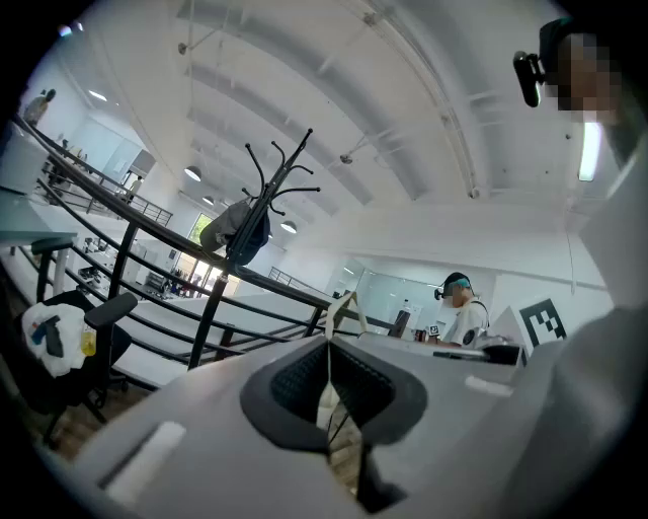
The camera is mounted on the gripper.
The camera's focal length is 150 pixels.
pixel (358, 210) distance to camera (m): 4.02
pixel (401, 206) camera range (m): 3.12
pixel (407, 152) vs pixel (359, 390) nearer: pixel (359, 390)
pixel (412, 194) vs pixel (447, 242) farther: pixel (412, 194)
